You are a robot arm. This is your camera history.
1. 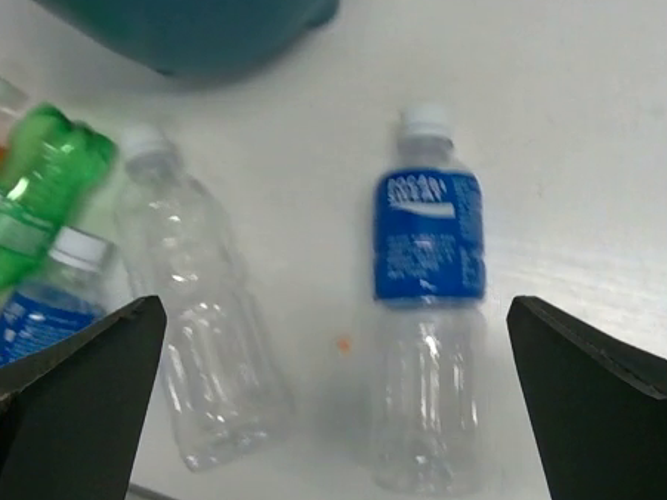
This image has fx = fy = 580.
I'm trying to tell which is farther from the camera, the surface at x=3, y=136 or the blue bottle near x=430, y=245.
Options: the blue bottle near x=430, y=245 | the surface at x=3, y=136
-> the surface at x=3, y=136
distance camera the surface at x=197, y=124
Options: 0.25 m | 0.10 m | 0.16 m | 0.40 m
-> 0.40 m
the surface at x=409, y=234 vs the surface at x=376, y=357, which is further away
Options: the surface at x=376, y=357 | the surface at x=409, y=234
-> the surface at x=376, y=357
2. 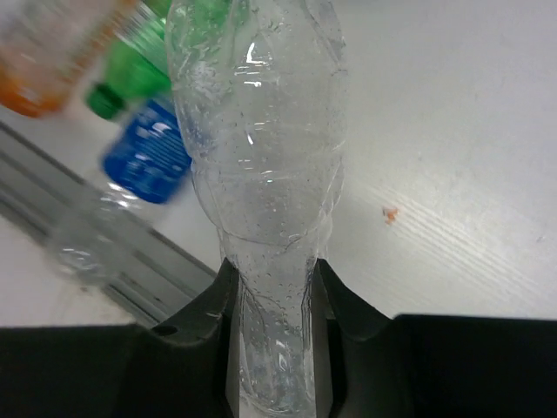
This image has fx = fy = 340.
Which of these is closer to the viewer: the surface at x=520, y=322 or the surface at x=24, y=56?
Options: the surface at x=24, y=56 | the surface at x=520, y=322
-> the surface at x=520, y=322
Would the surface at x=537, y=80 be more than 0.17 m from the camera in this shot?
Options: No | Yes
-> Yes
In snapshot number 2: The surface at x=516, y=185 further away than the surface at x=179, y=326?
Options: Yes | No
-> Yes
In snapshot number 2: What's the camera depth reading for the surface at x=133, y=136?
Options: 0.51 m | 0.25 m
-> 0.25 m
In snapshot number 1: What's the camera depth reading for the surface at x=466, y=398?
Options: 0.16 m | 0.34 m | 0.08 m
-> 0.34 m
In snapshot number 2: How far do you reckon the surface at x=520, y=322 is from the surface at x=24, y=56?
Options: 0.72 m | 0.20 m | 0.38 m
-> 0.38 m
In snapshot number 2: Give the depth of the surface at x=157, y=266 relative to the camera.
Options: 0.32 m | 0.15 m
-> 0.32 m
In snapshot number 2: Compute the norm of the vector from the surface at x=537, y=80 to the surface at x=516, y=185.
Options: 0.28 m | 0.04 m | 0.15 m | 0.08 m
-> 0.08 m
